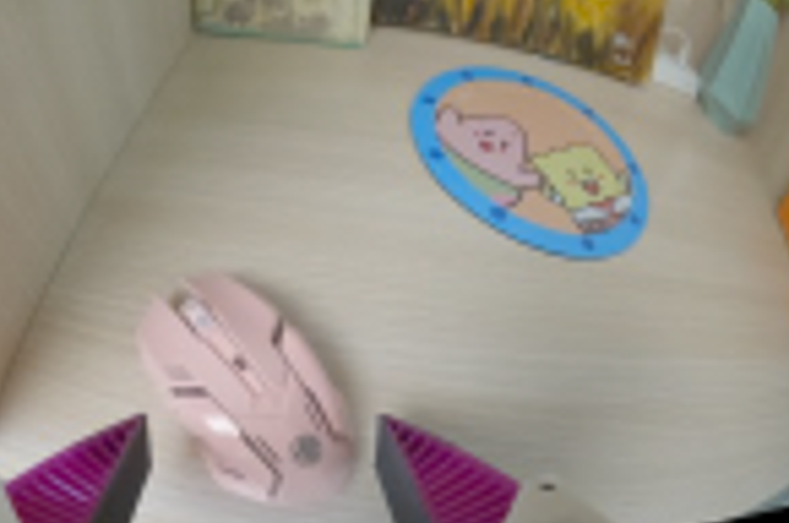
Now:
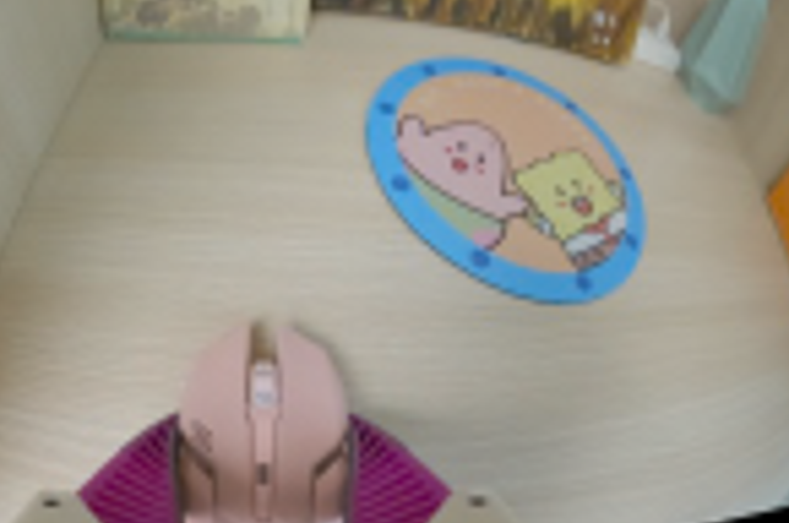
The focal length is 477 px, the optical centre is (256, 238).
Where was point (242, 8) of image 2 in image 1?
[314, 14]
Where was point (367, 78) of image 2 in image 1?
[414, 78]
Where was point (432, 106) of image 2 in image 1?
[467, 101]
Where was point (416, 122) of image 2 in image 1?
[452, 112]
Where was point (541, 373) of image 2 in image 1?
[547, 306]
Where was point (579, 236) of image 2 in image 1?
[586, 209]
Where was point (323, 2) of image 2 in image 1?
[382, 17]
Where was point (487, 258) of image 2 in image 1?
[504, 213]
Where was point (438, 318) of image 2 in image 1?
[460, 253]
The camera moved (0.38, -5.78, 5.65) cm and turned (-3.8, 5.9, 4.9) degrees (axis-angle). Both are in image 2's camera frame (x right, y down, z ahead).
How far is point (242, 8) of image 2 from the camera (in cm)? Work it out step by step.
Match in image 1: (314, 14)
Lens distortion: too large to triangulate
Depth by eye ≈ 33.3 cm
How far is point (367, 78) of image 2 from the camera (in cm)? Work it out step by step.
Match in image 1: (414, 78)
Lens distortion: too large to triangulate
Depth by eye ≈ 32.5 cm
